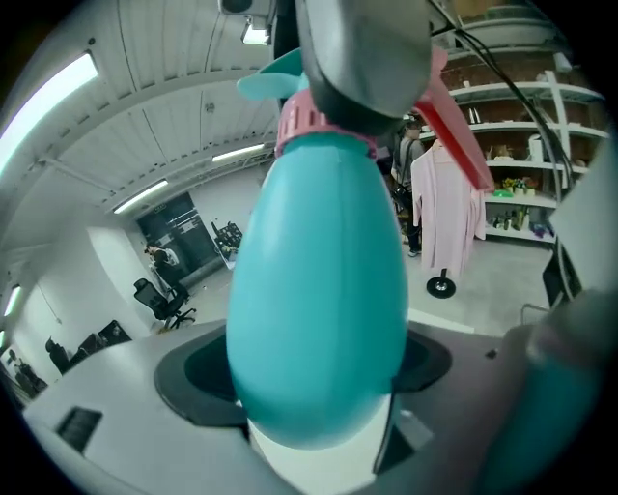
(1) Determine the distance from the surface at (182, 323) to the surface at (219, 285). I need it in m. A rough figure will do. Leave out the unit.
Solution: 1.2
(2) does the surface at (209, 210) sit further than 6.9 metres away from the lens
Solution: No.
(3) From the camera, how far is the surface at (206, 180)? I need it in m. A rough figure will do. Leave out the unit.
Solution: 3.7
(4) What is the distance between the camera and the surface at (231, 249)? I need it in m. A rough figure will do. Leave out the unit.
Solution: 1.9
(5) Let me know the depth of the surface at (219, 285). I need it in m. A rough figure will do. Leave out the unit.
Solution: 3.2
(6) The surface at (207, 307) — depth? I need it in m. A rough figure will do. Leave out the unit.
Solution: 2.4
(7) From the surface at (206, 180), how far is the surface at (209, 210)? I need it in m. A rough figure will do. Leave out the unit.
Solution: 0.9
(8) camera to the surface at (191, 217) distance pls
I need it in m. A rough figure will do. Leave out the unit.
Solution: 3.8
